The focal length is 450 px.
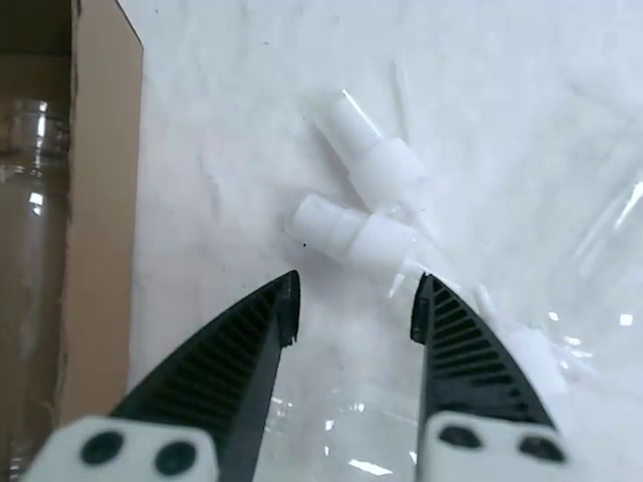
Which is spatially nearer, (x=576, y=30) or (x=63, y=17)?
(x=63, y=17)

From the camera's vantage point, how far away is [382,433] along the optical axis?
161mm

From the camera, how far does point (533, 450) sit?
76mm

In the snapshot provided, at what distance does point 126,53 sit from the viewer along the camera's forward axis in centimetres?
15.0

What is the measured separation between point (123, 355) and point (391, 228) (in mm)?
98

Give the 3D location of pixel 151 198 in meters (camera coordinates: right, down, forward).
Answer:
(-0.067, -0.016, 0.168)

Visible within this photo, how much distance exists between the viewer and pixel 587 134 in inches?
7.30

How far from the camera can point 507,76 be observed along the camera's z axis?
0.188 metres

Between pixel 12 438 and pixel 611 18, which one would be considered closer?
pixel 12 438

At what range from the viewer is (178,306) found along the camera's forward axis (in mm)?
162

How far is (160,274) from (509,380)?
0.400 ft

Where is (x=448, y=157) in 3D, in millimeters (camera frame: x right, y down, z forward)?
(47, -33, 180)

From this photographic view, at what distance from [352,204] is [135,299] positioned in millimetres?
86

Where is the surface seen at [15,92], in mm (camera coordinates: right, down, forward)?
(-118, -56, 169)

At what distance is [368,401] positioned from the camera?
0.536 ft

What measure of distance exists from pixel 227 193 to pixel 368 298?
0.066 meters

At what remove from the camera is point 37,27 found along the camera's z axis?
6.09 inches

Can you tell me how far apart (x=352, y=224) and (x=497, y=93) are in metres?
0.089

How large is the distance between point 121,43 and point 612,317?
0.652ft

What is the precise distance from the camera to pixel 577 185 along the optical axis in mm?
181
